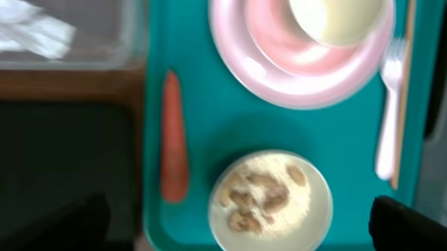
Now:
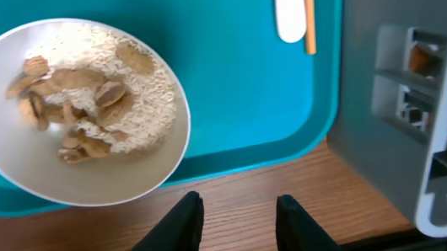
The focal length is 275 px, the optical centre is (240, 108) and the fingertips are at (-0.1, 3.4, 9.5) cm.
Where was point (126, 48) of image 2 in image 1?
[293, 168]
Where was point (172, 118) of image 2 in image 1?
[305, 215]
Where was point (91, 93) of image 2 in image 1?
[264, 190]
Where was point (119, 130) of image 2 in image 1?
[271, 217]
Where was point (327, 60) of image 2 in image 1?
[403, 195]
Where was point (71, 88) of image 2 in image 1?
[255, 185]
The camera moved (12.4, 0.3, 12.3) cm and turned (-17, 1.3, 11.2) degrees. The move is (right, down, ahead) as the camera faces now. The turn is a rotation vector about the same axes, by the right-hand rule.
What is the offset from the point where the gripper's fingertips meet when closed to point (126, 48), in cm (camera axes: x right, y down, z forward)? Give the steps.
Match in image 1: (293, 168)
Lens distortion: small
With the camera's turn undone = (293, 168) rotated by (17, -1.3, -11.2) degrees = (288, 75)
Disparity in x = 288 - 126 = 162 px
Pixels from centre = 288 - 240 = 48 px
Depth = (focal length * move right - pixels from centre * move ahead) / disparity = (275 * 12.4 - 48 * 12.3) / 162 = (3410 - 590.4) / 162 = 2819.6 / 162 = 17.4 cm
Right of the camera = (x - centre x) * depth / focal length = (126 - 240) * 17.4 / 275 = -7.2 cm
Down from the camera = (y - centre y) * depth / focal length = (48 - 108) * 17.4 / 275 = -3.8 cm
Offset = (right, down, depth) - fingertips = (-7.2, -3.8, 17.4) - (-0.1, 3.4, 9.5) = (-7.1, -7.2, 7.9) cm
Between the fingers? no
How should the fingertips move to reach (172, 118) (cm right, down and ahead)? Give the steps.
Match in image 1: (305, 215)
Lens distortion: small
With the camera's turn undone = (305, 215) rotated by (17, -1.3, -11.2) degrees = (305, 116)
Disparity in x = 305 - 172 = 133 px
Pixels from centre = 305 - 240 = 65 px
Depth = (focal length * move right - pixels from centre * move ahead) / disparity = (275 * 12.4 - 65 * 12.3) / 133 = (3410 - 799.5) / 133 = 2610.5 / 133 = 19.6 cm
Right of the camera = (x - centre x) * depth / focal length = (172 - 240) * 19.6 / 275 = -4.8 cm
Down from the camera = (y - centre y) * depth / focal length = (118 - 108) * 19.6 / 275 = 0.7 cm
Offset = (right, down, depth) - fingertips = (-4.8, 0.7, 19.6) - (-0.1, 3.4, 9.5) = (-4.7, -2.7, 10.1) cm
Between the fingers? no
